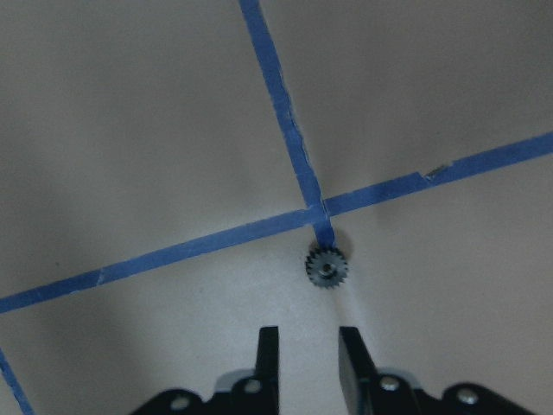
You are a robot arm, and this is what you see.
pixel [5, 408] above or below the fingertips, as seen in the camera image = Below.
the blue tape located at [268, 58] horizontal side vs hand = Left.
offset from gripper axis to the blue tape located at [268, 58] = 1.7 centimeters to the left / 12.8 centimeters up.
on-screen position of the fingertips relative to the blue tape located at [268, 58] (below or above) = Below.
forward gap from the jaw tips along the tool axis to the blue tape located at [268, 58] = 5.2 centimeters.
